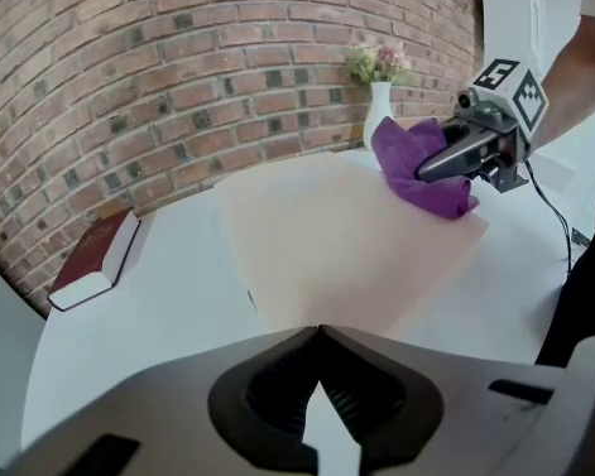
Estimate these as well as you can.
range delta the surface at (246, 134) minus the surface at (408, 178): 269 mm
the cloth at (420, 160) distance to camera: 186 mm
the surface at (468, 321) depth value: 141 mm
estimated depth of the surface at (284, 133): 502 mm
